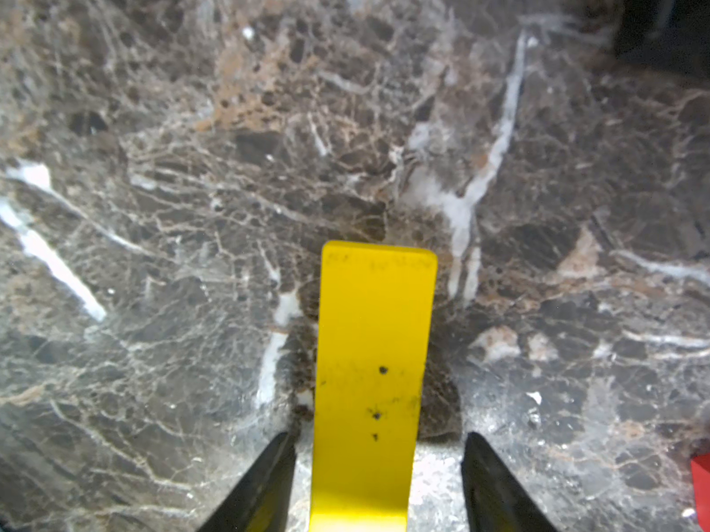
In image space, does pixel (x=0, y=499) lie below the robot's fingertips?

yes

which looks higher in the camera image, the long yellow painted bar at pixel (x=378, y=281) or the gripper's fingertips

the long yellow painted bar at pixel (x=378, y=281)

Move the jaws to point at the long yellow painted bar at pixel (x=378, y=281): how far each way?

0 mm right, then 51 mm up

